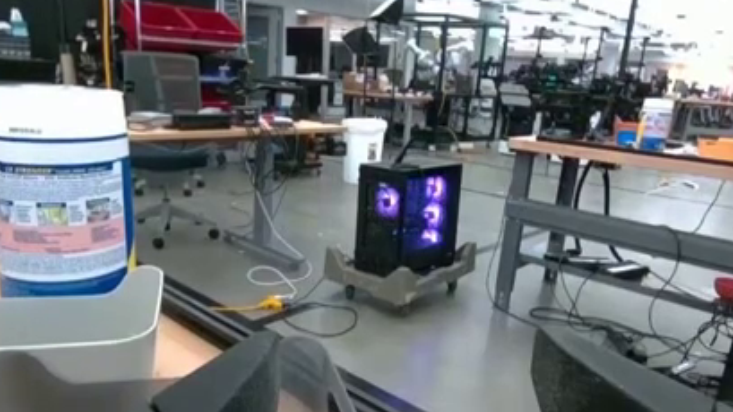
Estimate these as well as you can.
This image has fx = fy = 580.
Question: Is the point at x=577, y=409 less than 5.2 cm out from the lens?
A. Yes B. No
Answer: B. No

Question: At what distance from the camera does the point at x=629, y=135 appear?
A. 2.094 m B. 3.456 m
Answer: A. 2.094 m

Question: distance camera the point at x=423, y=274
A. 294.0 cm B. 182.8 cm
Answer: A. 294.0 cm

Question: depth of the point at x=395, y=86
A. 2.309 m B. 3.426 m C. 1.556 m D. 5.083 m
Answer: D. 5.083 m

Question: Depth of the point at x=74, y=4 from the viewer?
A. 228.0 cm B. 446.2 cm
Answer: B. 446.2 cm

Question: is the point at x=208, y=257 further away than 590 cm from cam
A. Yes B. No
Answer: B. No

